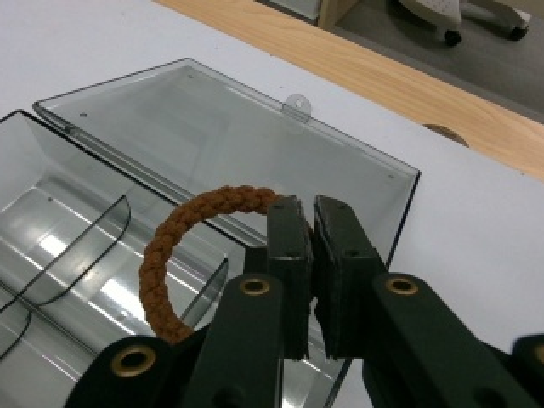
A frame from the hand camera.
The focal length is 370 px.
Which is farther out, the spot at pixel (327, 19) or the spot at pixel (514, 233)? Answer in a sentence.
From the camera's viewpoint, the farther of the spot at pixel (327, 19) and the spot at pixel (514, 233) is the spot at pixel (327, 19).
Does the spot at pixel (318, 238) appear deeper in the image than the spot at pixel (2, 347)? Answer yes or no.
no
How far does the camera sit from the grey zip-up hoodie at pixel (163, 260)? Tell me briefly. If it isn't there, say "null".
null
